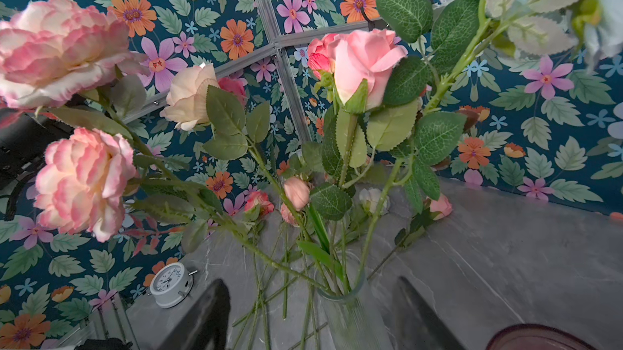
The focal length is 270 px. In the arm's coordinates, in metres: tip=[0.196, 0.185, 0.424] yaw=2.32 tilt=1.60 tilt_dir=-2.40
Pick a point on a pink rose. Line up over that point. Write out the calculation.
Pink rose: pixel (88, 171)
Where the gripper would land: below the image
Gap right in the image ≈ -0.121 m
Gap up in the image ≈ 0.072 m
Image right, in the arm's axes = (cos(yaw), sin(yaw)) = (cos(2.32), sin(2.32)) = (-0.681, 0.732)
Image up, in the arm's axes = (-sin(yaw), cos(yaw)) = (-0.732, -0.681)
Move = gap right × image right + gap up × image up = -0.121 × (-0.681, 0.732) + 0.072 × (-0.732, -0.681) = (0.030, -0.138) m
New position = tip + move = (0.196, 0.185) + (0.030, -0.138) = (0.226, 0.047) m
Length of the move = √(0.030² + (-0.138)²) = 0.141 m
Lined up before the move (within 0.02 m)? 0.141 ≥ 0.02, so no
